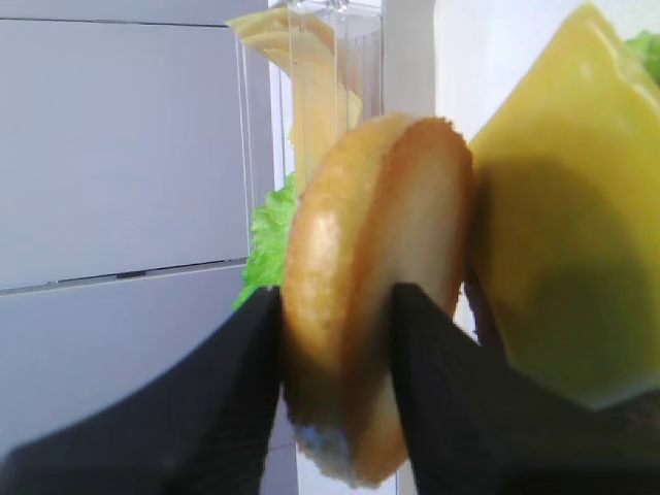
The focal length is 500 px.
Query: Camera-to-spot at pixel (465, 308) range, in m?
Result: Looks like 0.234 meters.
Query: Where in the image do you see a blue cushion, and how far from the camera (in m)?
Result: I can't see the blue cushion here.
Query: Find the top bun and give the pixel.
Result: (371, 299)
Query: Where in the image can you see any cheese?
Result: (562, 279)
